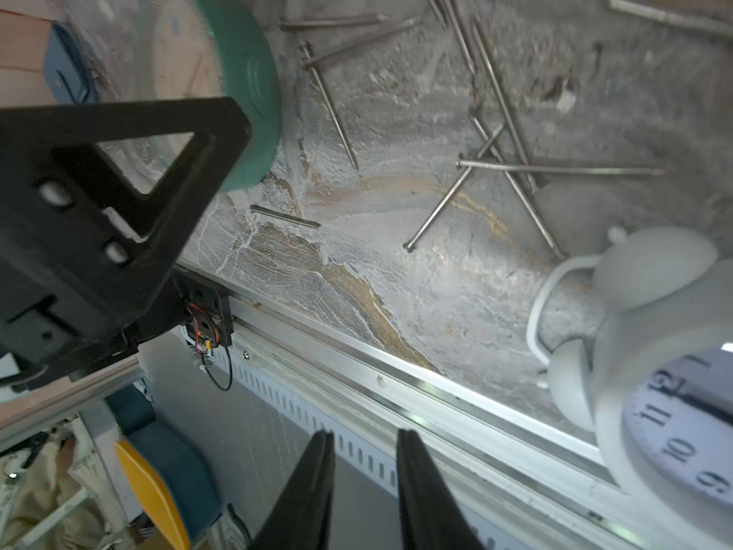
pixel <101, 405> depth (mm) = 644
measured depth of pixel <727, 389> (mm) = 93
lens-to-pixel <38, 306> distance (mm) = 101
pixel <366, 263> range from camera (mm) = 209
true distance pixel <727, 389> to pixel <101, 405> (mm) = 883
